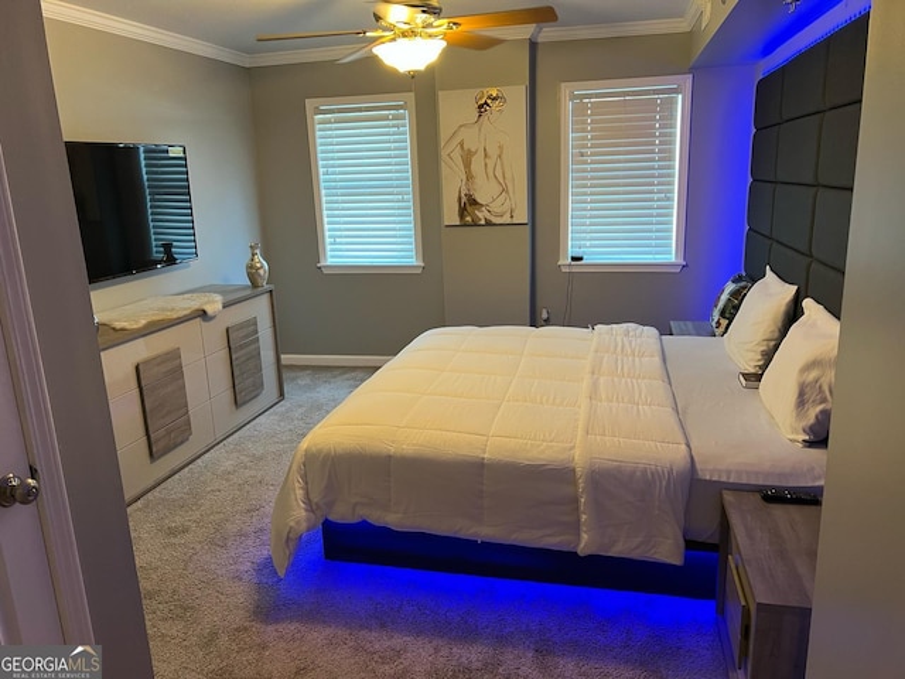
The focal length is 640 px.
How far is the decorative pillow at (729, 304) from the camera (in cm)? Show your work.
Edges: (747, 274), (713, 333)
Physical span across the line of sight: about 40.2 cm
Span in pixels = sqrt((747 - 713)^2 + (333 - 274)^2) = 68 px
Depth = focal length * physical span / span in pixels = 640 * 40.2 / 68 = 378.4 cm
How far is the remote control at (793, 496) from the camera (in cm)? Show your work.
Edges: (759, 495), (820, 499)
Physical span across the line of sight: about 19.4 cm
Span in pixels = sqrt((820 - 759)^2 + (499 - 495)^2) = 61 px
Depth = focal length * physical span / span in pixels = 640 * 19.4 / 61 = 203.5 cm
